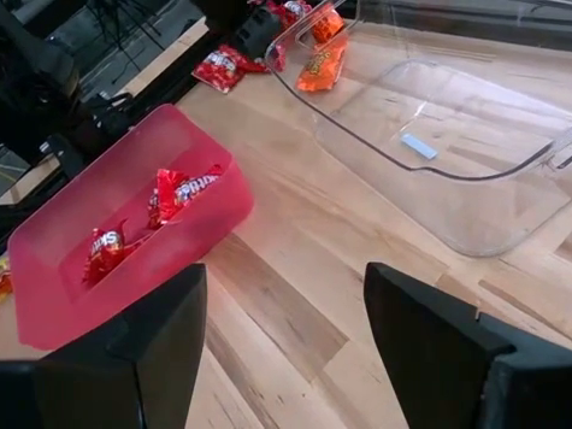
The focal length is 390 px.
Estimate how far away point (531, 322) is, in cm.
24.4
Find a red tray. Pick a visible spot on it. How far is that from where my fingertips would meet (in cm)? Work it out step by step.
Where the fingertips would meet: at (292, 278), depth ≈ 10.9 cm
Red tray: at (58, 248), depth ≈ 49.3 cm
Ahead = object depth − fingertip depth = 49.3 − 10.9 = 38.4 cm
Right of the fingertips ≈ -26.0 cm
Down from the fingertips ≈ 2.8 cm
Distance = √(ahead² + right² + down²) = √(38.4² + (-26.0)² + 2.8²) = 46.5 cm
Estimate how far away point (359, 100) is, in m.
0.430
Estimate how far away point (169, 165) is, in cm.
51.7
